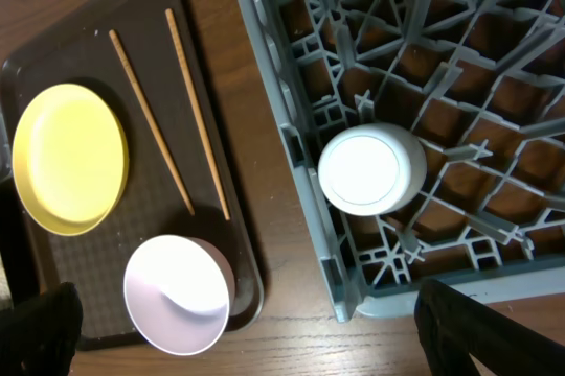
Operator: Q: lateral offset of the white cup seen at (374, 158) from the end effector's fingertips.
A: left 8.1 centimeters B: right 8.1 centimeters
Robot: B
Operator: On the wrist camera, does the arm need to shift up or down to be pointed dead at the black tray seen at (69, 55)?
A: up B: down
Robot: A
Operator: Please say if the black tray seen at (69, 55) is on the left or right of the tool.
A: right B: left
Robot: B
Operator: Would moving the gripper 17 centimeters in its pointing direction leave it still before the black tray seen at (69, 55)?
A: No B: Yes
Robot: B
